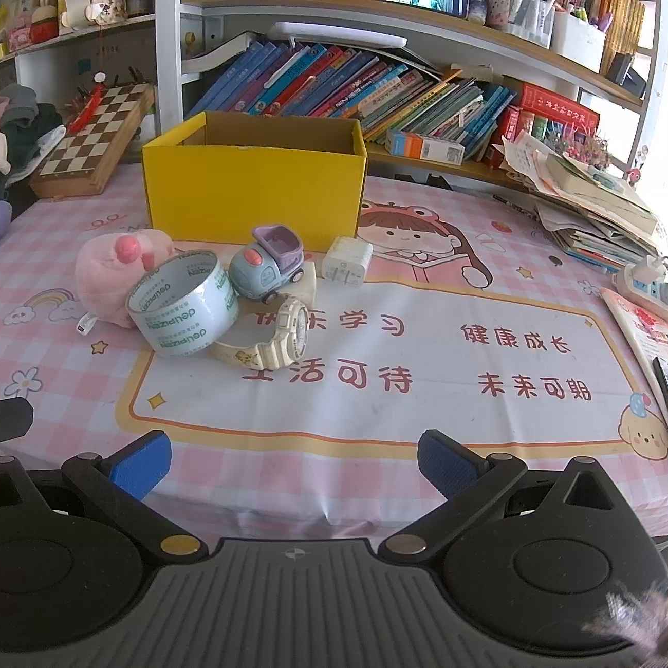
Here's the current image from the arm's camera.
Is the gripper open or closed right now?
It's open.
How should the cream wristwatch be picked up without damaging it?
Grip it gently by the strap and avoid pressing on the watch face.
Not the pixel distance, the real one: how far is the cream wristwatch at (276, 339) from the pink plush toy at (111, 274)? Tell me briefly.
Looks like 14.4 cm.
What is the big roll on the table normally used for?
Sealing boxes and packages
